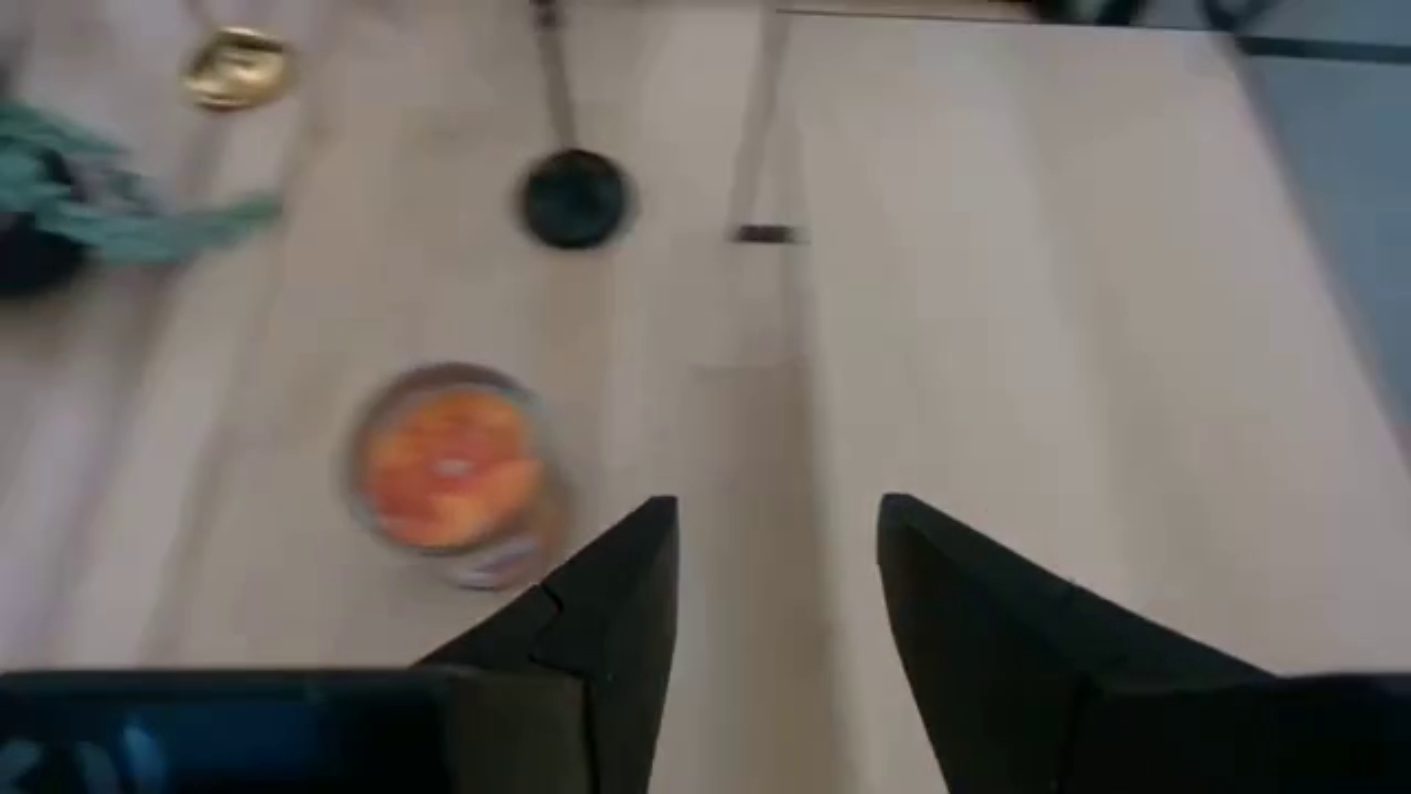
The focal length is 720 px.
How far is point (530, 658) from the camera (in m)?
0.06
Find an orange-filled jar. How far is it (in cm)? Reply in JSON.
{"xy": [453, 473], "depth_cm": 27.2}
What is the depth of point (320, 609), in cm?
32.3
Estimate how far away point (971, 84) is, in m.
0.28
